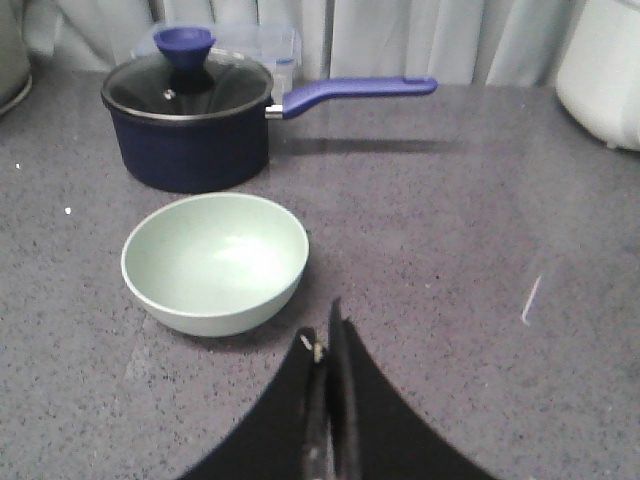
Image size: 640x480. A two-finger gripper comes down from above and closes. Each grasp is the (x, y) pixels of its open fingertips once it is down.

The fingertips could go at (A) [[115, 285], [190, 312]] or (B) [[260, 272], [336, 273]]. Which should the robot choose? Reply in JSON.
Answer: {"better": "B", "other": "off_balance"}

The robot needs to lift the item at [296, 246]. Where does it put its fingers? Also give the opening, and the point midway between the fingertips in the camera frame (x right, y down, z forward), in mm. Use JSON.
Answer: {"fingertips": [[105, 312], [196, 285]], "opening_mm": 65, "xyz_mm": [-121, 51, 363]}

